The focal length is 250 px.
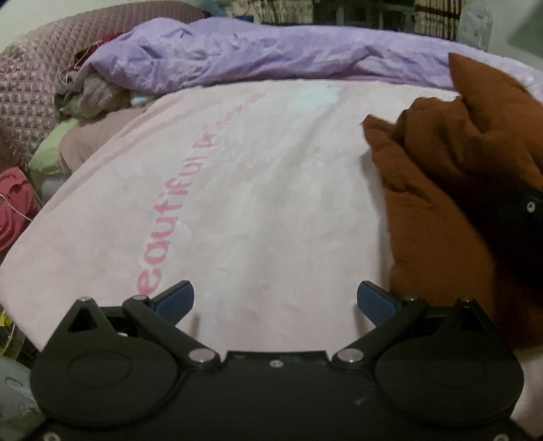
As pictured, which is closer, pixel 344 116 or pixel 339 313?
pixel 339 313

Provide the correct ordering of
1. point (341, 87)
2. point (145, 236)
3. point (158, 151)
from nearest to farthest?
point (145, 236)
point (158, 151)
point (341, 87)

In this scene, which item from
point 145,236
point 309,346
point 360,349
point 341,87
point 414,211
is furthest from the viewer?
point 341,87

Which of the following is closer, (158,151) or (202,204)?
(202,204)

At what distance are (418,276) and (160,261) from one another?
0.196 m

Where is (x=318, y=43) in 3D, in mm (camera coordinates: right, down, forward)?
(113, -487, 563)

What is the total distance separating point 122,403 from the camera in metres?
0.036

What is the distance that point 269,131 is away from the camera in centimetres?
33.5

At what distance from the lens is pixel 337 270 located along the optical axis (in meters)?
0.175

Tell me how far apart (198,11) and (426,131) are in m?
2.063

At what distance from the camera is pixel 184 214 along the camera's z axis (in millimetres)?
232

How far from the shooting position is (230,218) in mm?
222

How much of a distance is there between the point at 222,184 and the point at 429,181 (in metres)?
0.200

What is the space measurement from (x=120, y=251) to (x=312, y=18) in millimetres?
2434

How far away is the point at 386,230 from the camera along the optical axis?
0.195 m

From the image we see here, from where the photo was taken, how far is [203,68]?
0.550 meters

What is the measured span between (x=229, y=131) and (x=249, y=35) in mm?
535

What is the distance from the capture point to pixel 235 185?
256mm

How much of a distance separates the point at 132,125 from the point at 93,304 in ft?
1.587

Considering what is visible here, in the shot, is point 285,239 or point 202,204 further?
point 202,204

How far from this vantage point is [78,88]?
52.5 centimetres

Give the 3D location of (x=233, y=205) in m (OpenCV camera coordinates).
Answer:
(-0.040, -0.014, 0.234)

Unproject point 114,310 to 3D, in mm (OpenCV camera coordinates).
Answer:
(-65, 36, 82)
